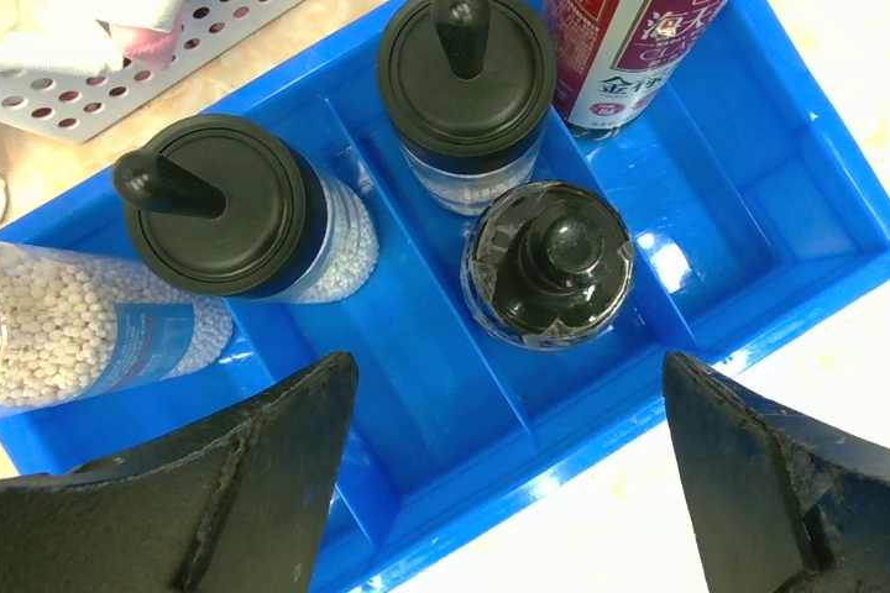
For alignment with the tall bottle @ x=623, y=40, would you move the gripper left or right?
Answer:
right
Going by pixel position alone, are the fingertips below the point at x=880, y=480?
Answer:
no
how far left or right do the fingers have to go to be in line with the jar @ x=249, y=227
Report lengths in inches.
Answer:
left by 3.4 in
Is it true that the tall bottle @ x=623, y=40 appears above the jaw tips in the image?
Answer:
yes
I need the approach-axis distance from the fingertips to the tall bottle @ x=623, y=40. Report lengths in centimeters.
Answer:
10.0 cm
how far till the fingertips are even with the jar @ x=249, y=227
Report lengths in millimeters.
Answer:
50 mm
